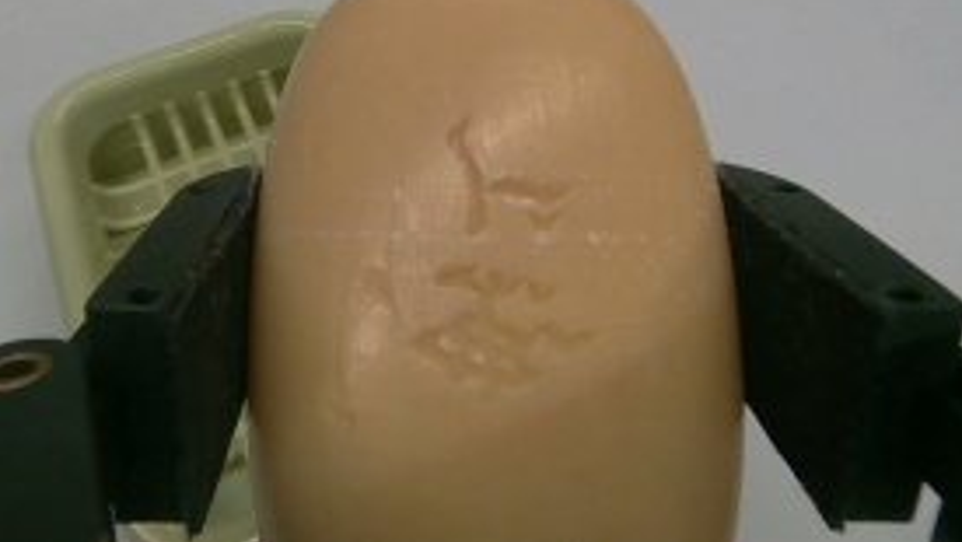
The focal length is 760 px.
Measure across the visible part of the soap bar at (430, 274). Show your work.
Real span ≈ 4.8 cm
Edges: (257, 274), (729, 274)
Span in pixels = 729 - 257 = 472 px
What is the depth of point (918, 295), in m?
0.065
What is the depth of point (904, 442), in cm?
6.6
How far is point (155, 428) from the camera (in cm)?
6.6
